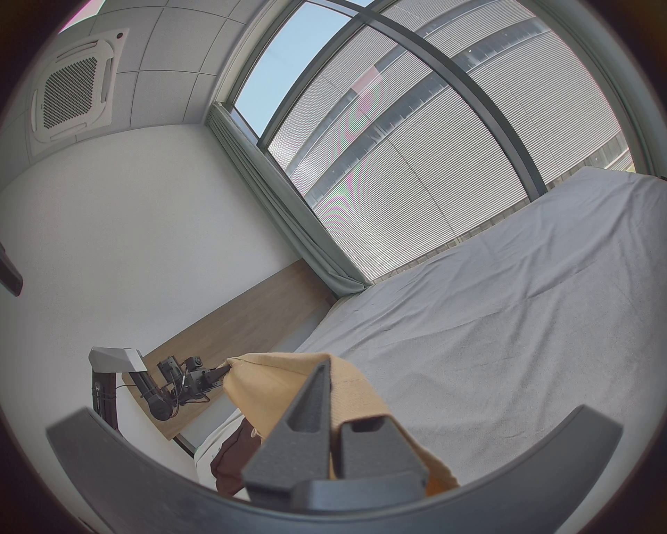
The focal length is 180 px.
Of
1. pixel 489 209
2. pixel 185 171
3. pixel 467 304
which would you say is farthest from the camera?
pixel 185 171

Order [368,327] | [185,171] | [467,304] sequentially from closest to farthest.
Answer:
1. [467,304]
2. [368,327]
3. [185,171]

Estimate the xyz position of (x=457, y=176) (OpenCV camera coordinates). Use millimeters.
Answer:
(748, -543, 878)

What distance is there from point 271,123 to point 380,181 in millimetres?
1148

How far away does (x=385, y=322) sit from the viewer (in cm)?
70.6

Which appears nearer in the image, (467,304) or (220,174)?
(467,304)

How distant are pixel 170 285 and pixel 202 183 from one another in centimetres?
93.1

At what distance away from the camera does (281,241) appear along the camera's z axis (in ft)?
5.058

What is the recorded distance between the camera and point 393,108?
2.908ft

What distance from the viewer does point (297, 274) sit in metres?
1.419

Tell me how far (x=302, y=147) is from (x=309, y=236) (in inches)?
29.58

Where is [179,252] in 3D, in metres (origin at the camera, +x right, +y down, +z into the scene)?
(-0.986, -0.091, 0.927)

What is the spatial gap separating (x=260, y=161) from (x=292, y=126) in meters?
0.409

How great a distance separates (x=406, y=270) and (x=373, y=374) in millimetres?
790

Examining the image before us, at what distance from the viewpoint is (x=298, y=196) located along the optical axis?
1404 millimetres

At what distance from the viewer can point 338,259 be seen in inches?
54.08

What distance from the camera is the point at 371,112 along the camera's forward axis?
960 mm

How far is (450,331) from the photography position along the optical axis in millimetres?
417

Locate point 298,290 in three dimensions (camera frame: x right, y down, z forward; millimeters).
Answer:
(-271, 175, 1358)

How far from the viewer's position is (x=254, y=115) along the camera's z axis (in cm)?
144.9

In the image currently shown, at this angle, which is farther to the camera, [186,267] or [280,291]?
[280,291]

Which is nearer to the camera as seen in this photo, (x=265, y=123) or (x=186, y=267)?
(x=186, y=267)

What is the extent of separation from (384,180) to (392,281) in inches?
26.26
